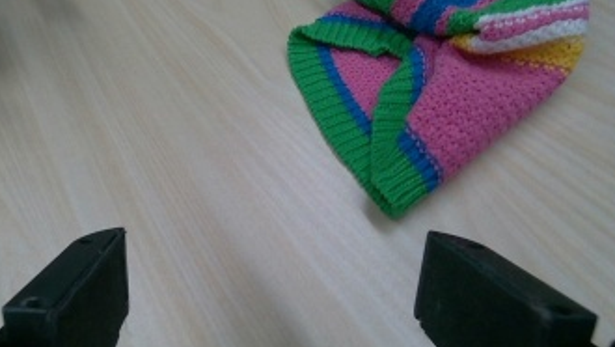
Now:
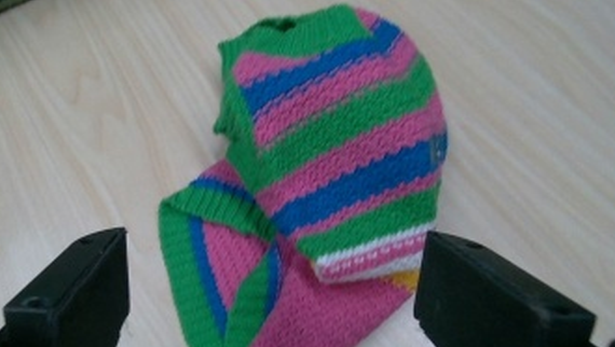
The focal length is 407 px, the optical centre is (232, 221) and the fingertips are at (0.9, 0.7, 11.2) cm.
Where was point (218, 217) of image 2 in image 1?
[349, 41]
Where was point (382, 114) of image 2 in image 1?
out of view
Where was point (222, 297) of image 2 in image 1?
[361, 105]
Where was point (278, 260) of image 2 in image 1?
[422, 56]
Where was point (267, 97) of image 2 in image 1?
out of view
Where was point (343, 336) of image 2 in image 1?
[506, 103]
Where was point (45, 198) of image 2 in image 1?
[170, 48]
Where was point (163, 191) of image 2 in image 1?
[286, 34]
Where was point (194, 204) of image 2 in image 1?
[323, 33]
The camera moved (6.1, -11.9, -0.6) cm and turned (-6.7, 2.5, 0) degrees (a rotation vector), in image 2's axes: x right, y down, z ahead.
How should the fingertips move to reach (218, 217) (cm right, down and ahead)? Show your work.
In image 1: (349, 41)
Lens distortion: small
Without the rotation = (349, 41) rotated by (6.7, -2.5, 0) degrees = (337, -17)
Parallax in y = -17 − 217 = -234 px
Pixels from centre = -17 − 221 = -238 px
Depth = (focal length × move down − pixels from centre × move ahead) / parallax = (407 × (-11.9) − (-238) × (-0.6)) / (-234) = (-4843.3 − 142.8) / (-234) = -4986.1 / (-234) = 21.3 cm
Right of the camera = (x − centre x) × depth / focal length = (218 − 232) × 21.3 / 407 = -0.7 cm
Down from the camera = (y − centre y) × depth / focal length = (217 − 221) × 21.3 / 407 = -0.2 cm
Offset = (right, down, depth) − fingertips = (-0.7, -0.2, 21.3) − (0.9, 0.7, 11.2) = (-1.6, -0.9, 10.1) cm
Would the fingertips close on that exact spot? no
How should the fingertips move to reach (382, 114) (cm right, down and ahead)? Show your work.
In image 1: out of view, so can't triangulate
Depth by eye ≈ 17.3 cm
Right of the camera = (x − centre x) × depth / focal length = (382 − 232) × 17.3 / 407 = 6.4 cm
Down from the camera = (y − centre y) × depth / focal length = (114 − 221) × 17.3 / 407 = -4.5 cm
Offset = (right, down, depth) − fingertips = (6.4, -4.5, 17.3) − (0.9, 0.7, 11.2) = (5.5, -5.2, 6.1) cm
Would the fingertips close on that exact spot? no
